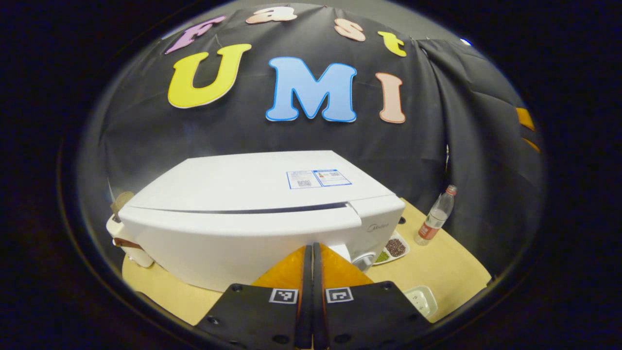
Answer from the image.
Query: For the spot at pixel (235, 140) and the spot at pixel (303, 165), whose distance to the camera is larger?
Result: The spot at pixel (235, 140), it's more distant.
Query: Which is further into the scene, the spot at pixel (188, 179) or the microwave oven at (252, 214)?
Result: The spot at pixel (188, 179) is farther.
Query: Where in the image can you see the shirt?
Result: I can't spot any shirt.
